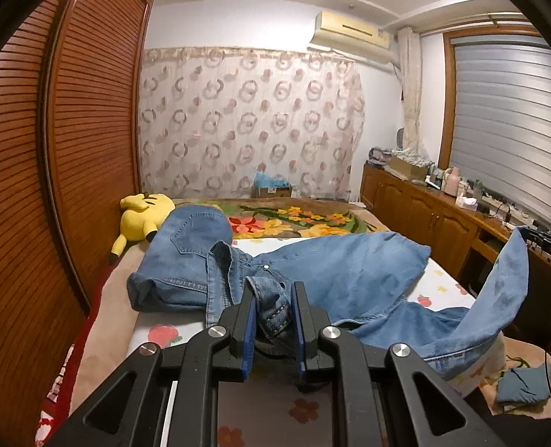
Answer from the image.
closer one? the yellow plush toy at column 145, row 214 / the brown louvred wardrobe doors at column 91, row 143 brown louvred wardrobe doors
Find out if the point at column 165, row 285 is farther than 40 cm from the camera
Write 1 for yes and 0 for no. 0
From where this photo was taken, how far away is the point at column 119, row 305? Answer in cm. Number only. 52.2
For the log: distance between the brown louvred wardrobe doors at column 91, row 143 and the yellow plush toy at column 145, row 214? Answer in cm. Number only. 38.3
The point at column 160, row 59 is how far from the camera? Answer in cm. Number only. 146.3
